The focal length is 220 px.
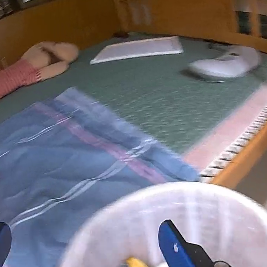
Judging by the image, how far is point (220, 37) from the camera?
1126mm

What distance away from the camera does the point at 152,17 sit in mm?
1469

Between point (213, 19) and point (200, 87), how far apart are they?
690 mm

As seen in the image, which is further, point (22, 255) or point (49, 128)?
point (49, 128)

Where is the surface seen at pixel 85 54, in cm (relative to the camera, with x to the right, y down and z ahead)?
(-31.1, -55.8, 142.8)

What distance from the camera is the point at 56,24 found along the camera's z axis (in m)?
1.433

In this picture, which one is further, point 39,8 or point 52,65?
point 39,8

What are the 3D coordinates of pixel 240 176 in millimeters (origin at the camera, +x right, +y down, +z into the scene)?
(282, 97, 508)

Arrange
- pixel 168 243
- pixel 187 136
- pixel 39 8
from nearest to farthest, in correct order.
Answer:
pixel 168 243 < pixel 187 136 < pixel 39 8

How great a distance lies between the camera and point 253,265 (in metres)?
0.223

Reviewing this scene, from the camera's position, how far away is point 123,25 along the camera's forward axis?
174.7 cm

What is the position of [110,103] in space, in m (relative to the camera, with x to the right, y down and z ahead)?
(-0.072, -0.097, 0.702)

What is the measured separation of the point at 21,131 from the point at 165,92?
49.4 cm

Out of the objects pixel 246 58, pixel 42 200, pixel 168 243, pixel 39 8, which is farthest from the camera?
pixel 39 8

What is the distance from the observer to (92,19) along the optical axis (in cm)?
159.2

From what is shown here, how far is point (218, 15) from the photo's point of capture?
104.3cm

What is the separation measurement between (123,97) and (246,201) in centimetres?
55.0

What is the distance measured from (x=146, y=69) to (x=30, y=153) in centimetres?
61.5

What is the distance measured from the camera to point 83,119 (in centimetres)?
63.7

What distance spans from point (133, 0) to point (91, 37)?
0.463 metres

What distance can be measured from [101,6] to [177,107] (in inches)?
56.88

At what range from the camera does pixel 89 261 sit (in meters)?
0.241

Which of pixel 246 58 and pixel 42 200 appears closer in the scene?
pixel 42 200
